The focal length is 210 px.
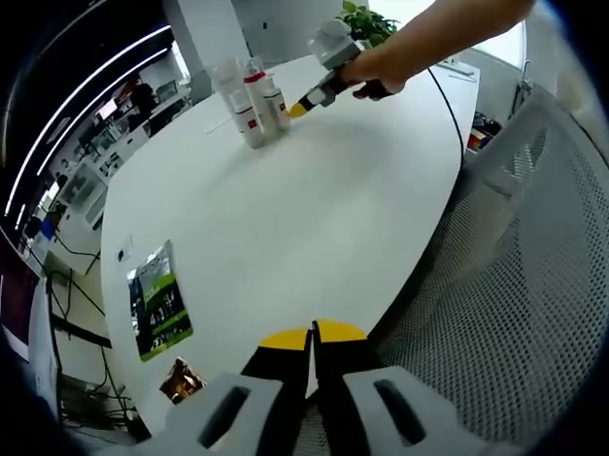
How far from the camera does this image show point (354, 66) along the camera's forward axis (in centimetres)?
21.2

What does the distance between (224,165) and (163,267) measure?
0.213 m

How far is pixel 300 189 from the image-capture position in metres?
0.269

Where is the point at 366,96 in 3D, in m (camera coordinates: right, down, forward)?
(0.102, -0.217, 0.277)

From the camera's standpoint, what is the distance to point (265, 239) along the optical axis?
0.236 m

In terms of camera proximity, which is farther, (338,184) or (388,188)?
(338,184)

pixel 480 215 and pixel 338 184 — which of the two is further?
pixel 338 184

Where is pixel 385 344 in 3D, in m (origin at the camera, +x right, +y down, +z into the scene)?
(0.073, 0.107, 0.155)

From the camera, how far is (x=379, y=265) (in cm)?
19.0

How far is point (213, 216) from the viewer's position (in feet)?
0.913

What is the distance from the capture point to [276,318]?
181 millimetres

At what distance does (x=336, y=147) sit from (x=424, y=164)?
141 mm

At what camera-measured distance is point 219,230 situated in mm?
260

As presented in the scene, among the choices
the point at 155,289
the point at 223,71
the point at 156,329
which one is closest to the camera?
the point at 156,329

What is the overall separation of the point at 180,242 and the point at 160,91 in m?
3.846

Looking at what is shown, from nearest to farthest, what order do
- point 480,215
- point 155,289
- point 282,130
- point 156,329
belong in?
point 480,215 → point 156,329 → point 155,289 → point 282,130

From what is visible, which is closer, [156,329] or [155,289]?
[156,329]

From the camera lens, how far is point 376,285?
179 mm

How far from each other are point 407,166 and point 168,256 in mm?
372

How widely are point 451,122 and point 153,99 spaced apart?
3.965 meters

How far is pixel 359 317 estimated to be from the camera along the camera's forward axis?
0.166 metres

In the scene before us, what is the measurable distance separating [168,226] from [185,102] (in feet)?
8.975

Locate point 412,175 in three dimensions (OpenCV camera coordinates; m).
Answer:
(0.147, -0.072, 0.246)
